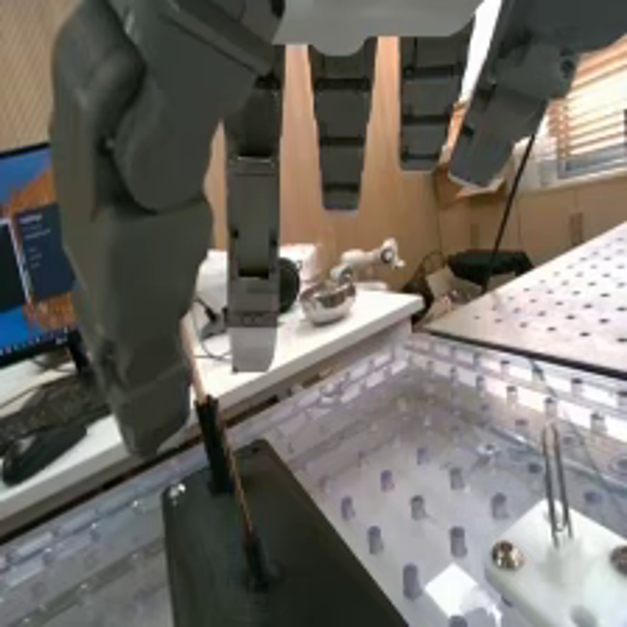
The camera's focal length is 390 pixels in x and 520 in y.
straight-line distance the surface at x=519, y=351 to the black block located at x=314, y=566: 21.2 cm.
the black block located at x=314, y=566 observed depth: 15.3 cm.
estimated depth of the surface at x=9, y=303: 79.0 cm.
estimated depth of the surface at x=519, y=351: 28.8 cm.
depth of the surface at x=589, y=396: 21.4 cm.
farther from camera (the surface at x=575, y=482 vs the surface at x=368, y=228): The surface at x=368, y=228.
3D dist the surface at x=368, y=228 to the surface at x=9, y=303: 252.3 cm.
